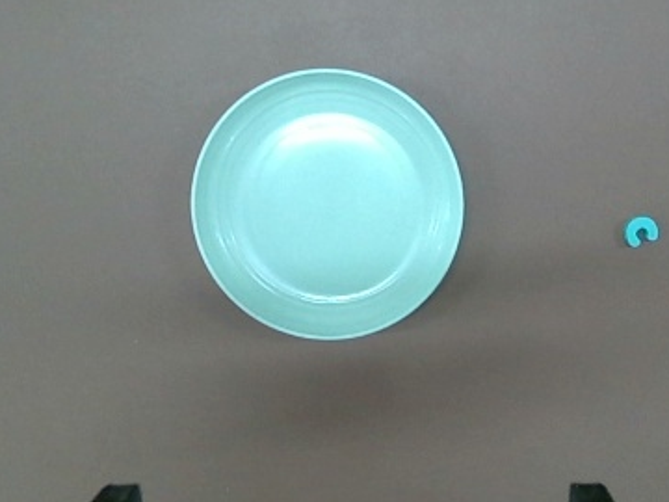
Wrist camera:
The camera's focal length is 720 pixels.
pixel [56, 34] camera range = 54 centimeters.
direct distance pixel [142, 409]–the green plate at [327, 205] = 22 centimeters.
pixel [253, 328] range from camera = 57 centimeters.
